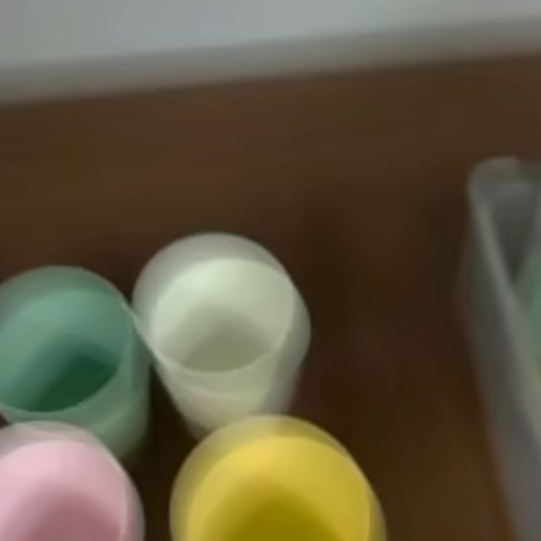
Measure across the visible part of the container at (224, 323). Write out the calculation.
Physical size ≈ 7.8 cm
Opposite edges: (149, 349), (302, 303)
Apparent size = √((302 - 149)² + (349 - 303)²) = 160 px
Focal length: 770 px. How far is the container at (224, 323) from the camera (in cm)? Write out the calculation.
Depth = focal length × physical size / apparent size = 770 × 7.8 / 160 = 37.5 cm
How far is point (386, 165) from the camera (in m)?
0.56
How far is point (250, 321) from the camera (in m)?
0.40
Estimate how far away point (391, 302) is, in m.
0.47
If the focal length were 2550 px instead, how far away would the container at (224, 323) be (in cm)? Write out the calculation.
Depth = focal length × physical size / apparent size = 2550 × 7.8 / 160 = 124.3 cm
